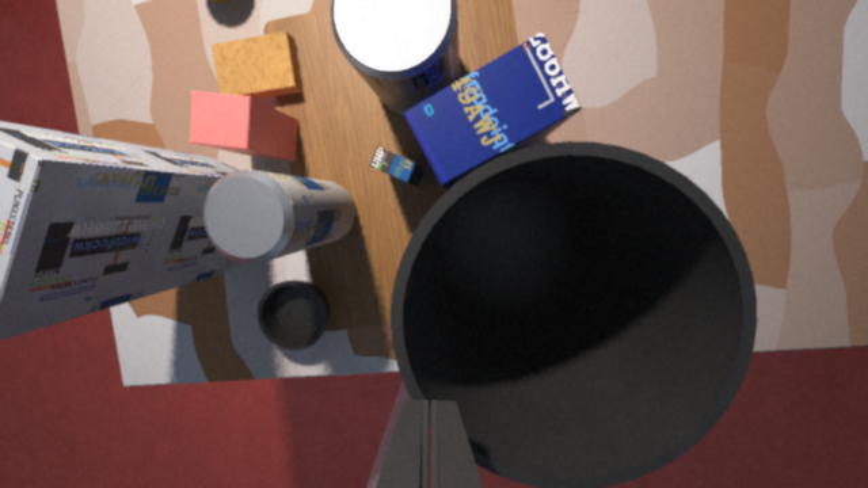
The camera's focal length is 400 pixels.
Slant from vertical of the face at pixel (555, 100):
90°
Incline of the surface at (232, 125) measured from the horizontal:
0°
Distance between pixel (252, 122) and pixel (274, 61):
8.2 cm
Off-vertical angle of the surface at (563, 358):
0°
